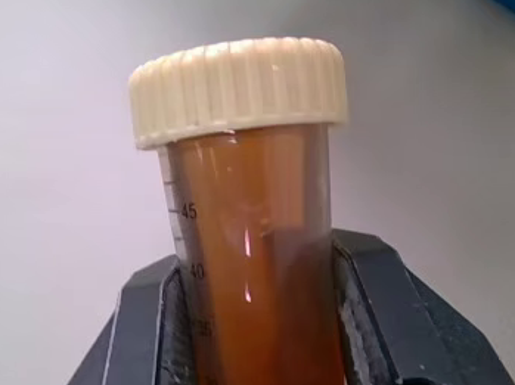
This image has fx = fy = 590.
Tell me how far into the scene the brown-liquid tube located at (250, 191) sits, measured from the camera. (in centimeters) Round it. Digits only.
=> 8
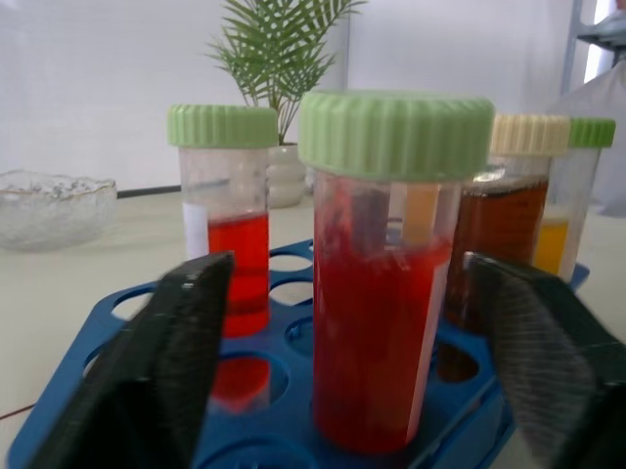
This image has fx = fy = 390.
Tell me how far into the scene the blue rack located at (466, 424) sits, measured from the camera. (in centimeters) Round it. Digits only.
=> 10
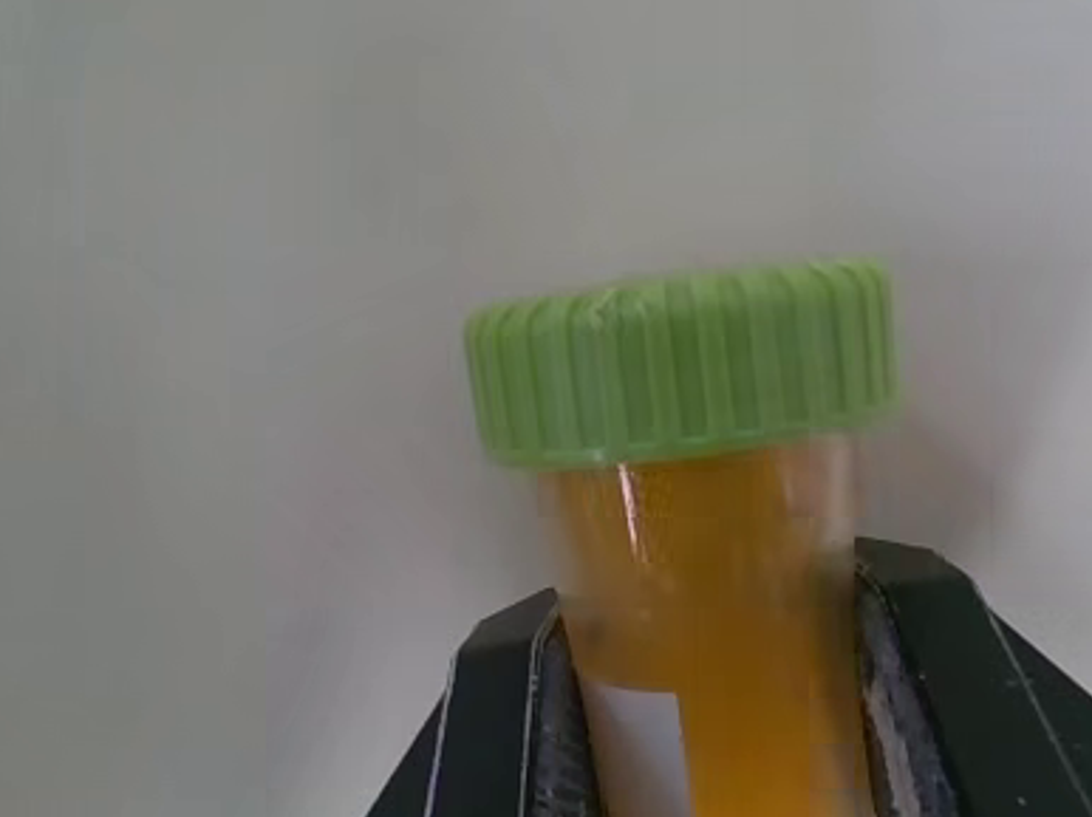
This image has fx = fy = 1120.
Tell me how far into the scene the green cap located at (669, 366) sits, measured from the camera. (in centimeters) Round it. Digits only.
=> 8
